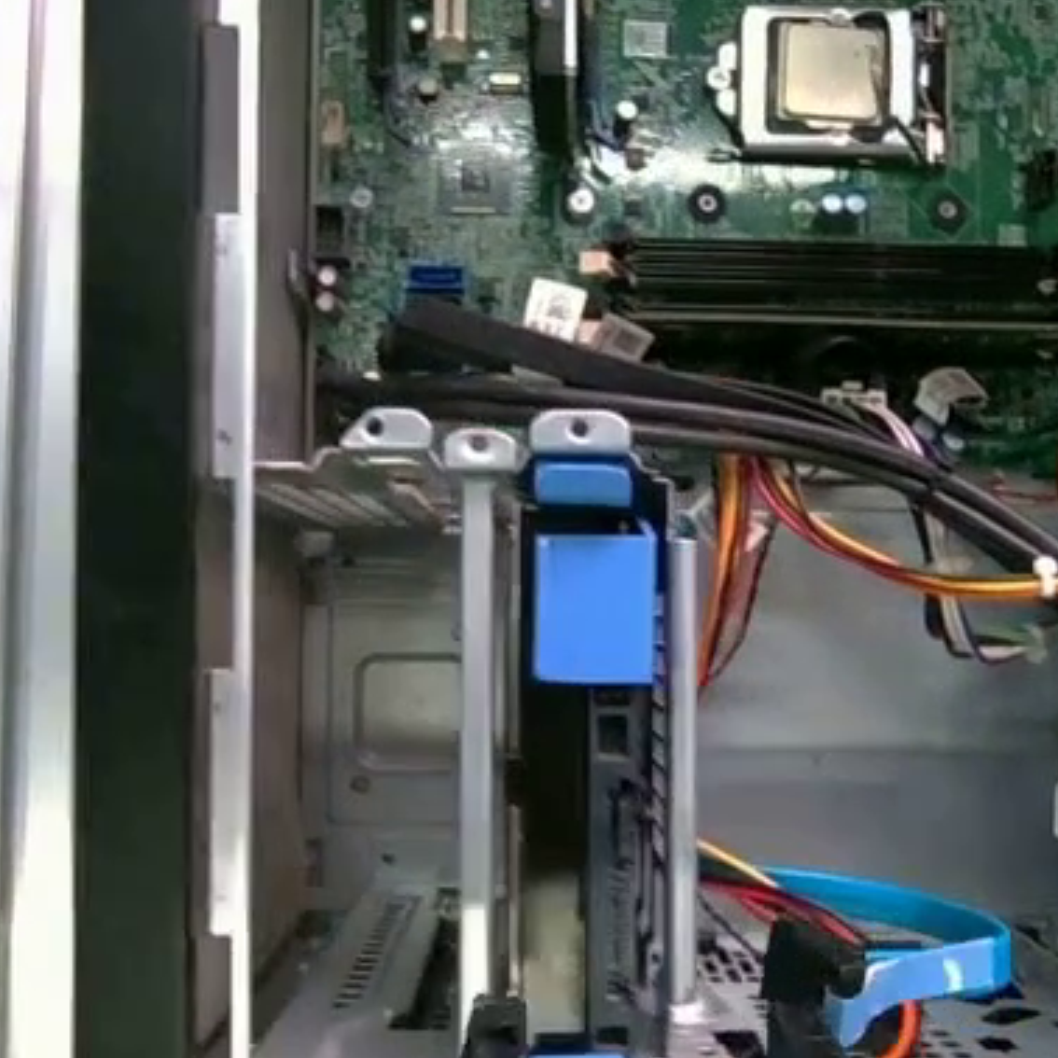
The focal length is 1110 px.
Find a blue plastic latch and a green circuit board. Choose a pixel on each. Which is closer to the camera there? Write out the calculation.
Blue plastic latch: at (594, 580), depth ~ 19.6 cm
Green circuit board: at (432, 169), depth ~ 33.5 cm
Compare the depths: 19.6 < 33.5
Answer: blue plastic latch
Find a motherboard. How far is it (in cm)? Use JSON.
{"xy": [799, 149], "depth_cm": 33.5}
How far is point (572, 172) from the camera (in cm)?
33.7
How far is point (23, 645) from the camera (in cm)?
34.8
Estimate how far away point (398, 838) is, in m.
0.35
